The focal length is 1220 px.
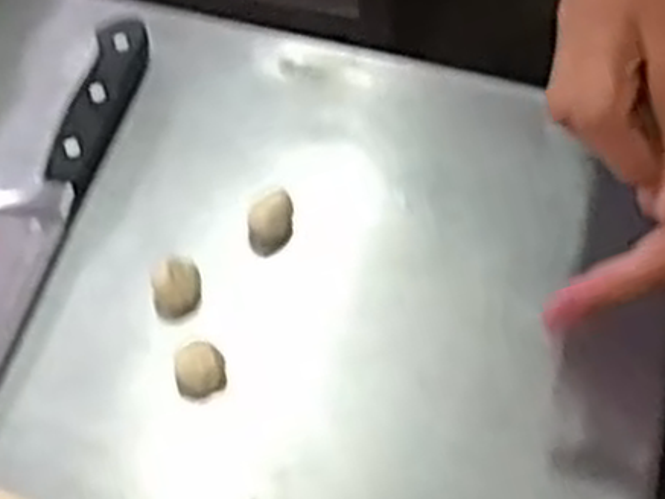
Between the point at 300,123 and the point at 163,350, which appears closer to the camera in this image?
the point at 163,350

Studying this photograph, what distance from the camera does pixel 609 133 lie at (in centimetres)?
50.7

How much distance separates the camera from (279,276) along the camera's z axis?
628mm

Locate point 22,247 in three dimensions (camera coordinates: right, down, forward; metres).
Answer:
(-0.161, -0.001, 0.623)

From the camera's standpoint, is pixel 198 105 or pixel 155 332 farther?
pixel 198 105

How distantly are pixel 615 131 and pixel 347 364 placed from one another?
0.18m

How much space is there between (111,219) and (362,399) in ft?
0.54

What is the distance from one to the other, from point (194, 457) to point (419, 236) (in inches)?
6.57

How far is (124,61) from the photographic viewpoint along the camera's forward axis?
2.225ft

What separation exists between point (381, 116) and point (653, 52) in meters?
0.21

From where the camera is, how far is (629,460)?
589 millimetres

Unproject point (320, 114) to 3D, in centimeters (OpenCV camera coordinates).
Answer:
(-0.7, -7.6, 68.3)

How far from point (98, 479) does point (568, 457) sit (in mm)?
220

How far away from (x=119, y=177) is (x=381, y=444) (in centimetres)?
20.5

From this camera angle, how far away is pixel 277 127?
0.68 metres

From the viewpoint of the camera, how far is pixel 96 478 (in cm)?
56.0

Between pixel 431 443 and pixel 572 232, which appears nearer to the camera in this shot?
pixel 431 443

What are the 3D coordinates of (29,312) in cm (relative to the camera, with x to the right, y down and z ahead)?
(-15.2, 3.2, 60.6)

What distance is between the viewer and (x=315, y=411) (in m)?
0.59

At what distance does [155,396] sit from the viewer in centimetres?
58.5

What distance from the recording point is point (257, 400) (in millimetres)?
588
